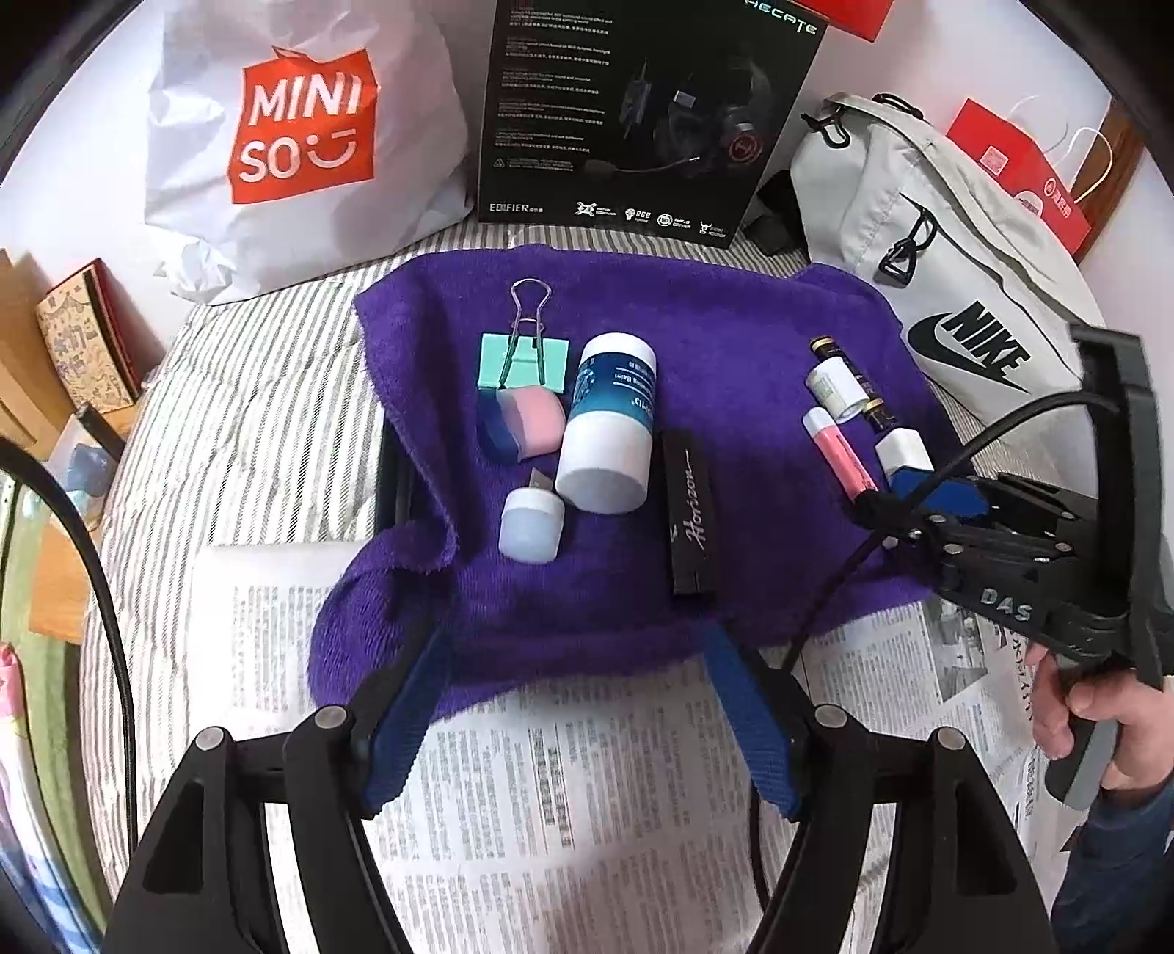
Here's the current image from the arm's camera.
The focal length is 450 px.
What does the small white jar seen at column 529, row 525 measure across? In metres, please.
Around 0.02 m.

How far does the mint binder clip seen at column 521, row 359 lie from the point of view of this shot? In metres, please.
Around 0.20 m.

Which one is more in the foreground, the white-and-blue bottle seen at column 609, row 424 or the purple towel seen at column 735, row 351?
The white-and-blue bottle.

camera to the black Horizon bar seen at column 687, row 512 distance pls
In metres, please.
Around 0.18 m.

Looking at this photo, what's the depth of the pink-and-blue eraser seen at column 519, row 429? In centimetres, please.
Around 18 cm.

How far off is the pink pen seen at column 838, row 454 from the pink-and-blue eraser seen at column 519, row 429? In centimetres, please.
Around 17 cm.

